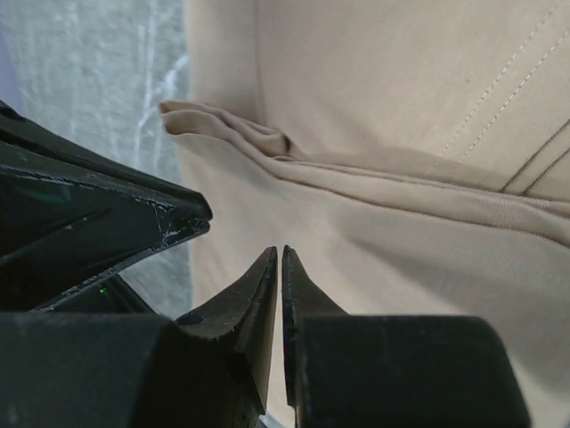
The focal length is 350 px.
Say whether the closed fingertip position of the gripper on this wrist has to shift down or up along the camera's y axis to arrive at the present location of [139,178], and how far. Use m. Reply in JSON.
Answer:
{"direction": "up", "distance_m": 0.031}

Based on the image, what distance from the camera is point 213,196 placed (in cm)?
23.9

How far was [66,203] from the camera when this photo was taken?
0.122 meters

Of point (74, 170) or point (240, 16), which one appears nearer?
point (74, 170)

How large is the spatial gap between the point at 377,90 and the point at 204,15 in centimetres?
11.9

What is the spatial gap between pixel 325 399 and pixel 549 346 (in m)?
0.135

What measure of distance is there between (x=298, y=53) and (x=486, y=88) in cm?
8.5

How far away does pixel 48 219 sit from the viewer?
12.3cm

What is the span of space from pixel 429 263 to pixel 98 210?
0.132 metres

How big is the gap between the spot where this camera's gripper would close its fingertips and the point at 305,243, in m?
0.050

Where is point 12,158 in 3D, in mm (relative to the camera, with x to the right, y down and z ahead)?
(-90, -17, 112)

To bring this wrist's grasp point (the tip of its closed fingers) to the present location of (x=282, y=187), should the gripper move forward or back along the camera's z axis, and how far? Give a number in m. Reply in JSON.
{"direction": "forward", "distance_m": 0.040}

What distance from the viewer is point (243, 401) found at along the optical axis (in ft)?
0.216

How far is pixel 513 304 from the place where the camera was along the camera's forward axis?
13.0 cm

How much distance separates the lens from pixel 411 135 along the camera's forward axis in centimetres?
14.1

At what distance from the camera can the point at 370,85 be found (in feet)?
0.480

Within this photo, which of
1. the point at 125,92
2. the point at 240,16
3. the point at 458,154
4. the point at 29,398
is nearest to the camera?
the point at 29,398

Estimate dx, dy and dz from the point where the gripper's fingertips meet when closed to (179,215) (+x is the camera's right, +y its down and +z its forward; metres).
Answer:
(-0.037, -0.017, -0.016)

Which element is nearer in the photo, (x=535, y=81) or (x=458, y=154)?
(x=535, y=81)

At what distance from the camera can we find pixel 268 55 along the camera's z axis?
177 mm

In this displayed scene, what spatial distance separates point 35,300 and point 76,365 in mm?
126

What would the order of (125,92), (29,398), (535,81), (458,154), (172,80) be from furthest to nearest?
(125,92) > (172,80) > (458,154) > (535,81) > (29,398)

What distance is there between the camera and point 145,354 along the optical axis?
0.032 meters

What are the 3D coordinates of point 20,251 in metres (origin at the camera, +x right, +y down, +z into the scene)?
(-0.097, 0.014, 0.123)

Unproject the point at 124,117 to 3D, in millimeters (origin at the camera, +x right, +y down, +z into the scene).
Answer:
(-146, -83, 303)

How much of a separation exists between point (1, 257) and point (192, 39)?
157 mm
